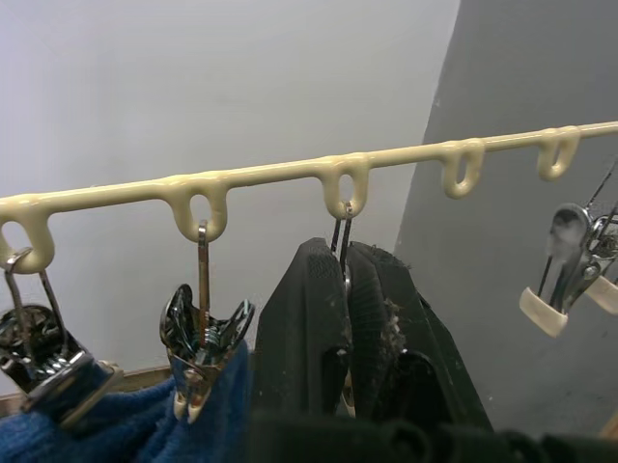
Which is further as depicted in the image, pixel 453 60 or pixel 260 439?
pixel 453 60

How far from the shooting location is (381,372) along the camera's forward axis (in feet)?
0.22

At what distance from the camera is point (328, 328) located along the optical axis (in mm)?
65

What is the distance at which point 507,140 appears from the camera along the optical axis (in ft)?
0.43

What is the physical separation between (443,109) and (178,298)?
87.1 cm

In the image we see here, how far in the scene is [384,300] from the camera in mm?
72

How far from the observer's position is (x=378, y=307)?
72 millimetres

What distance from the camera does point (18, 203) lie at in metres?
0.09

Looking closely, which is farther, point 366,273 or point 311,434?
point 366,273

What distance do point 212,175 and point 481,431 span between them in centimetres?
8.2

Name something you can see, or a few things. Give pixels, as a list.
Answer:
- clip [201, 343]

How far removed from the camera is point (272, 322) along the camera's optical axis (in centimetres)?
7.0

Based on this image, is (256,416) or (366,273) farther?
(366,273)

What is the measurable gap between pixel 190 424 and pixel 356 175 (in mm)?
94

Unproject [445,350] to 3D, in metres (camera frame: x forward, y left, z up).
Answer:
(0.067, -0.024, -0.022)

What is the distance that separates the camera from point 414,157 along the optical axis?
4.57 inches

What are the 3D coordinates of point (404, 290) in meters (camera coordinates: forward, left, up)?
(0.075, -0.019, -0.012)

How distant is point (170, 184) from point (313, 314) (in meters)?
0.05
